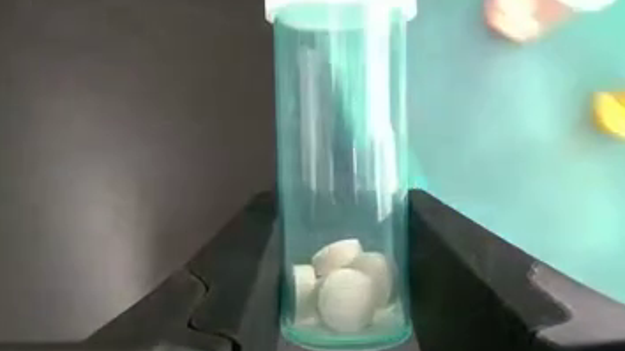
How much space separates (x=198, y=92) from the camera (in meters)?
0.264

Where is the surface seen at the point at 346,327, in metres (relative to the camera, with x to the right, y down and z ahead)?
(0.005, 0.023, 0.091)

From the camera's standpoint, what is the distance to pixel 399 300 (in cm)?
9.6

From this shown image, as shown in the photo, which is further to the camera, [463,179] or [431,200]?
[463,179]

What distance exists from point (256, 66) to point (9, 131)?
0.116 metres

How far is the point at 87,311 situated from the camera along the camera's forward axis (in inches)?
9.95

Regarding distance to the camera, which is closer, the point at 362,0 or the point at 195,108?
the point at 362,0

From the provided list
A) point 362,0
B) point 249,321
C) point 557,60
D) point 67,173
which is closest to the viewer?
point 249,321

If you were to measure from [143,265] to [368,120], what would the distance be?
0.191 metres

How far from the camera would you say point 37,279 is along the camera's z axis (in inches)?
9.88

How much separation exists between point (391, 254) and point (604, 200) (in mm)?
231

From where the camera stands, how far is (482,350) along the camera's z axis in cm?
7.3

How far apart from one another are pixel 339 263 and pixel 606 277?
0.776 ft

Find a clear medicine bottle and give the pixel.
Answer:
[339, 110]

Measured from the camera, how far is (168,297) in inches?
2.67

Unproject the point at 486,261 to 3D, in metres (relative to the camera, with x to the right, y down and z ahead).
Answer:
(0.023, 0.011, 0.077)

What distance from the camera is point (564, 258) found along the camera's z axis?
280 millimetres

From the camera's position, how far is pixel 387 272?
0.309 ft
